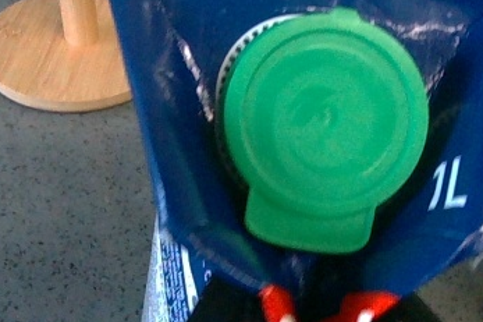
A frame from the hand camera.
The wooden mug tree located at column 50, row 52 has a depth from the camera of 35.3 cm.
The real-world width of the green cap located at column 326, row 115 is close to 2.9 cm.
